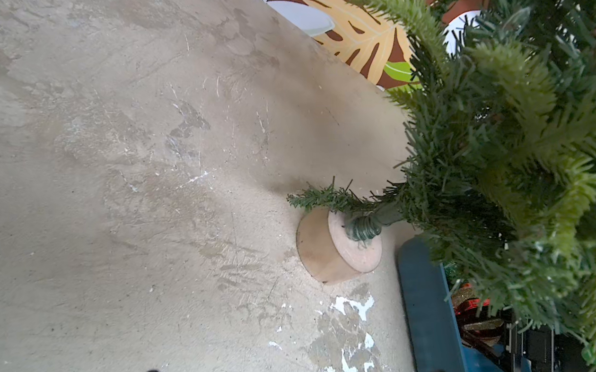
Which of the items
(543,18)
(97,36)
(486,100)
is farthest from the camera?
(97,36)

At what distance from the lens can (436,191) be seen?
21.1 centimetres

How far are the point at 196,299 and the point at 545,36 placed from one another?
27.0 cm

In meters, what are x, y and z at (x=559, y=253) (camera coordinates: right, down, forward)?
(0.091, 0.022, 0.109)

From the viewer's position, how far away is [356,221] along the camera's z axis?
0.971 feet

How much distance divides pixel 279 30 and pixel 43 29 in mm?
290

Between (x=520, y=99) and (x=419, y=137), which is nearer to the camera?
(x=520, y=99)

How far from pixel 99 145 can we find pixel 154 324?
13.0cm

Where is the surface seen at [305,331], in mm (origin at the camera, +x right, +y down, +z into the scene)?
(7, 125, 281)

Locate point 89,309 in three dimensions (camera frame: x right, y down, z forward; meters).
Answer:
(-0.129, 0.072, 0.190)

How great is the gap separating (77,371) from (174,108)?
20.6cm

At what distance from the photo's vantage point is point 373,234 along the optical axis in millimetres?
293

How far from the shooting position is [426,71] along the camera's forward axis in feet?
0.688

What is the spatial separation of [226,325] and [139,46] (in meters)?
0.247

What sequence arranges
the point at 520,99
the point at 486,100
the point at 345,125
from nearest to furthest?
the point at 520,99
the point at 486,100
the point at 345,125

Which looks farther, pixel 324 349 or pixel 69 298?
pixel 324 349

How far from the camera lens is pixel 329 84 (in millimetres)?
496

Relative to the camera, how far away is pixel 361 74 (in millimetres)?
604

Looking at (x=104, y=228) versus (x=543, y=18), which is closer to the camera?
(x=543, y=18)

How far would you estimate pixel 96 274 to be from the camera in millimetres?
200

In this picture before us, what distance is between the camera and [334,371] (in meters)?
0.282

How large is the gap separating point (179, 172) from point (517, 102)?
23.5 centimetres

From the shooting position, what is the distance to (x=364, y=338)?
0.322 metres
